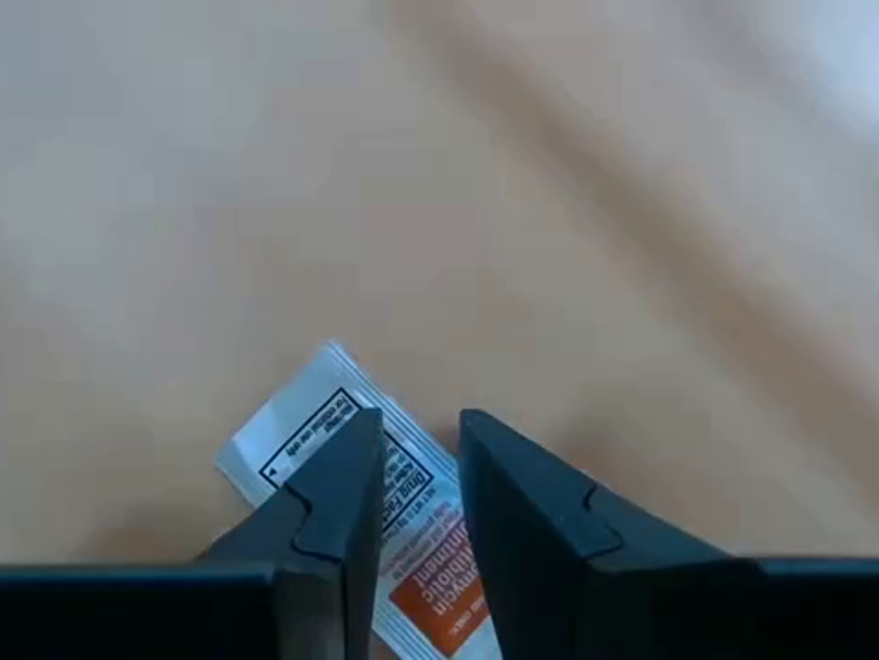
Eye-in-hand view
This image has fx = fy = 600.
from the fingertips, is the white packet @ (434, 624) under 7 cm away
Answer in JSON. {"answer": true}
